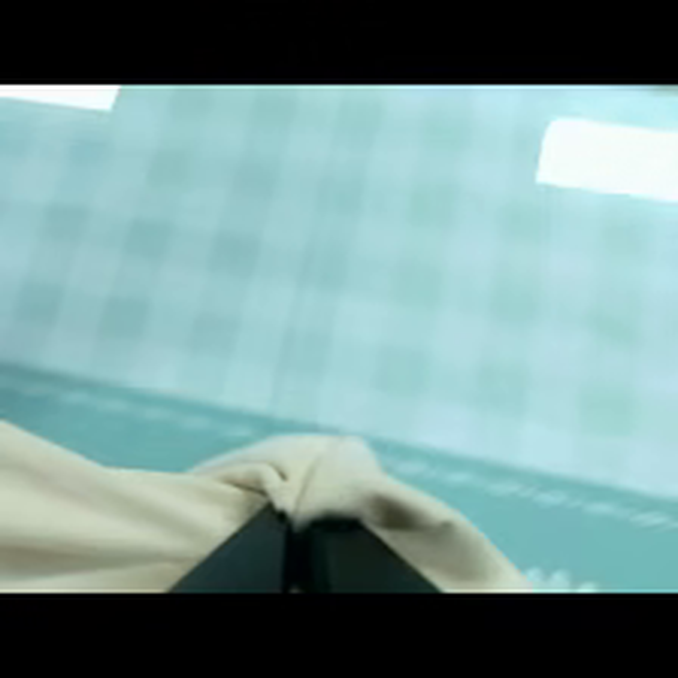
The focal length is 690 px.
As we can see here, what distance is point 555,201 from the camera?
0.58 meters

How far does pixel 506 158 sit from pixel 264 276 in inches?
9.15

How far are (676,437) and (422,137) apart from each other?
0.32 m

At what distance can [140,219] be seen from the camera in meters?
0.61

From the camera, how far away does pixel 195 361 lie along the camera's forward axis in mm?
574

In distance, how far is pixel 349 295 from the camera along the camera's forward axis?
1.890 ft

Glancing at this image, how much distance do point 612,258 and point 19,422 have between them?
50.3 cm

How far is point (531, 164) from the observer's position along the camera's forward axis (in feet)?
1.95

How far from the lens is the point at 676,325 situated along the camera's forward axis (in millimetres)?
541

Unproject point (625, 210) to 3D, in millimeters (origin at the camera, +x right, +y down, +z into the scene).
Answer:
(272, -137, 573)

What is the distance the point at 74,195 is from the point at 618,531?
527mm

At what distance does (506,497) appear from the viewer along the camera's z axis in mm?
519

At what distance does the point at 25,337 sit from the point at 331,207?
0.28 meters

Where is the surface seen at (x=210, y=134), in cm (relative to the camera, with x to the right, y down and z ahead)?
(-7.6, -22.0, 63.0)

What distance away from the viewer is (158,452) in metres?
0.56

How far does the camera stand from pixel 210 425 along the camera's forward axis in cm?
55.9

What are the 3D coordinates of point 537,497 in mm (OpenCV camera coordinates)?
(181, 90, 517)

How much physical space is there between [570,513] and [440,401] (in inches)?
4.92
